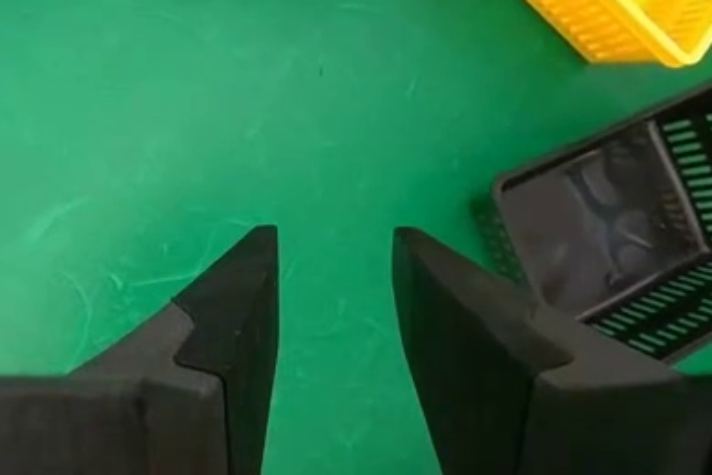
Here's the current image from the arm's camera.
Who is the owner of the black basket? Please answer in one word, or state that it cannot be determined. Unknown
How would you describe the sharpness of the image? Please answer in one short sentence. The image is somewhat soft and slightly blurry.
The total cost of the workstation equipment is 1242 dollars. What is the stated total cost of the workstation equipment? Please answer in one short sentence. The stated total cost is 1242 dollars.
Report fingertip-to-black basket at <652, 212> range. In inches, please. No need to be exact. roughly 12in
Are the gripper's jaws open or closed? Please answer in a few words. They are open.
